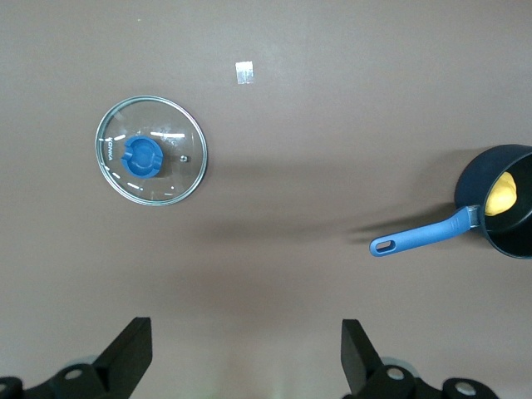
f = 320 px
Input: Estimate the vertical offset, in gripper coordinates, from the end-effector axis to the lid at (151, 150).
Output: Up: 4.4 inches
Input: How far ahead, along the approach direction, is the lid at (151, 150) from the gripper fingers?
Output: Approximately 11.7 inches
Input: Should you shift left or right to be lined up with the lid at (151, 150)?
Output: Left
